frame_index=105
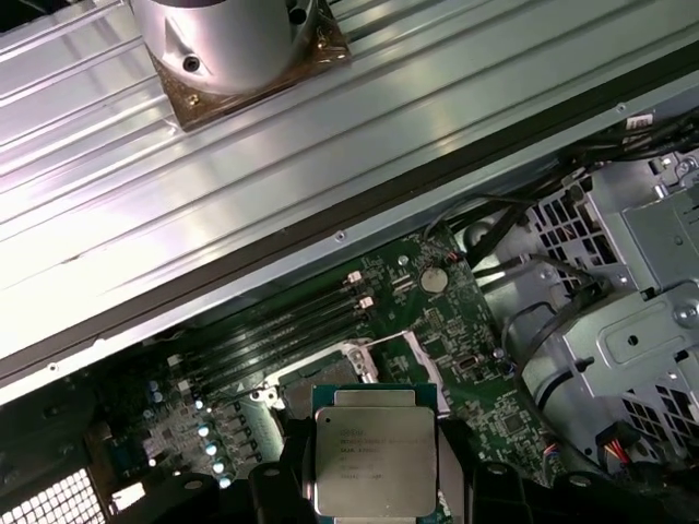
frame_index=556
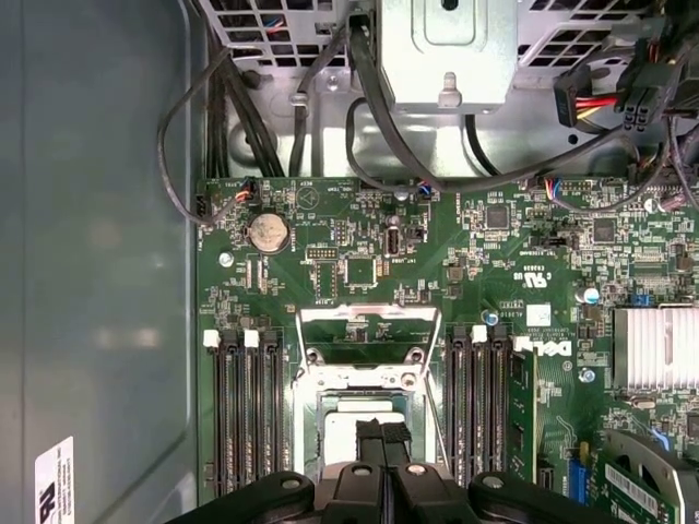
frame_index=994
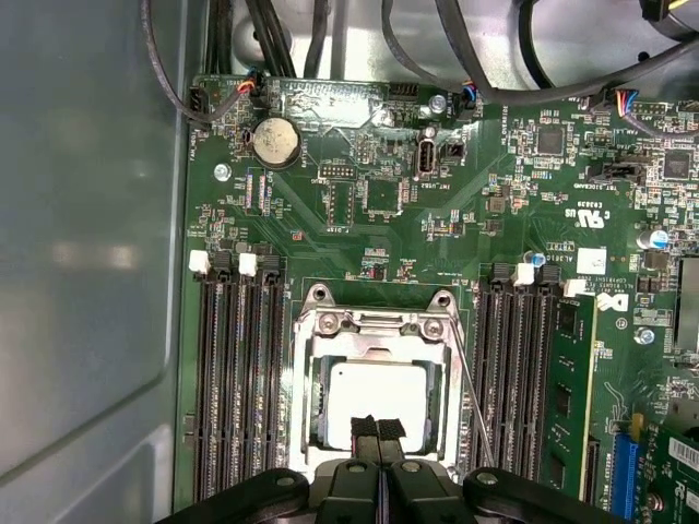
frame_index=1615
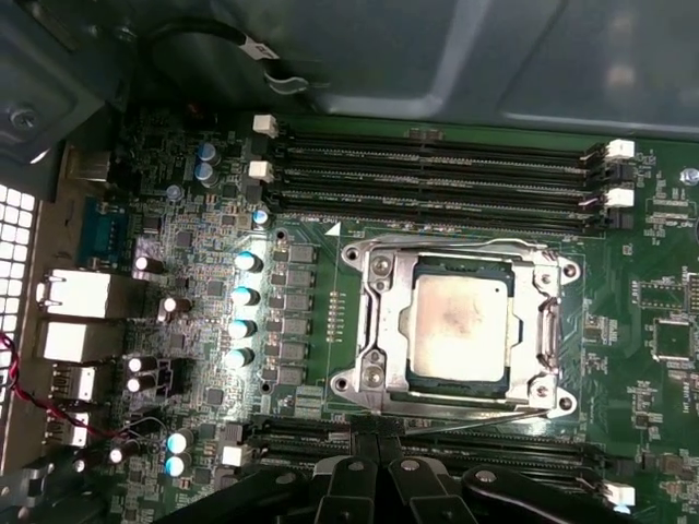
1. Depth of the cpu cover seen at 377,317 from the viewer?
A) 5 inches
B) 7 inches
B) 7 inches
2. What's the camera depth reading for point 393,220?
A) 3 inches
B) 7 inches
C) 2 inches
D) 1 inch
B) 7 inches
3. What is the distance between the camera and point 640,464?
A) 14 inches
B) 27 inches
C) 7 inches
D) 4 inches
C) 7 inches
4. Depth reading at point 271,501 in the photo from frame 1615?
4 inches
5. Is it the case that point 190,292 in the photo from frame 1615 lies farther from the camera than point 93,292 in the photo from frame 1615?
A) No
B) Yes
B) Yes
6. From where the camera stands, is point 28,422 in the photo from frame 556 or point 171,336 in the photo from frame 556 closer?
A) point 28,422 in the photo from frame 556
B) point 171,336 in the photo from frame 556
A) point 28,422 in the photo from frame 556
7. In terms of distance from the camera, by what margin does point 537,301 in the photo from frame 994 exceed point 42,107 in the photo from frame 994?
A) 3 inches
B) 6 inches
A) 3 inches
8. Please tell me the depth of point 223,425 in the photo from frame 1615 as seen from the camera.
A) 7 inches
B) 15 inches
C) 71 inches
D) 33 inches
A) 7 inches
